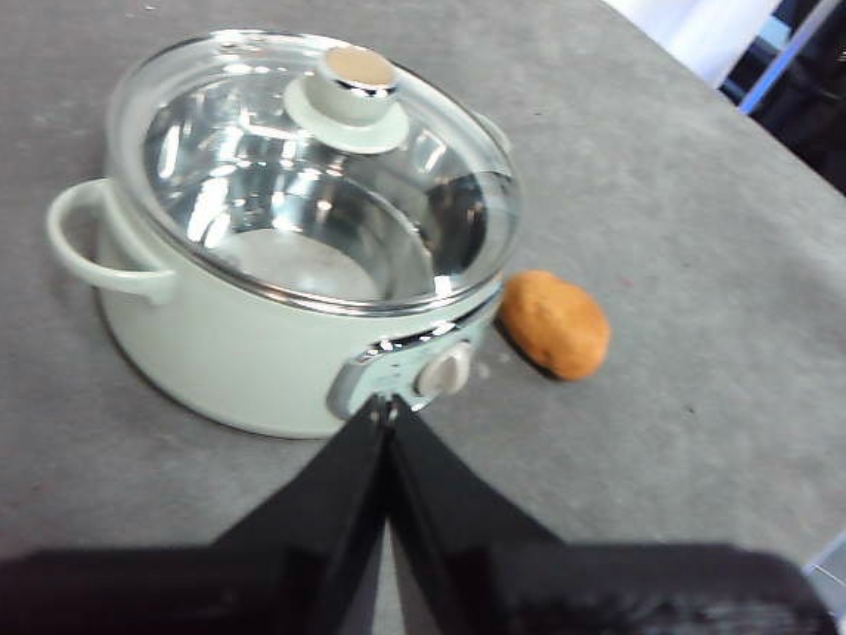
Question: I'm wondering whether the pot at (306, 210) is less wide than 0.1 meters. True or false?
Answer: false

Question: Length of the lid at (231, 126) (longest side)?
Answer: approx. 0.235 meters

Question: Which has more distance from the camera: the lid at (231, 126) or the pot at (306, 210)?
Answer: the pot

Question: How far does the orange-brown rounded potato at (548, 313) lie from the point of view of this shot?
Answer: approx. 0.493 meters

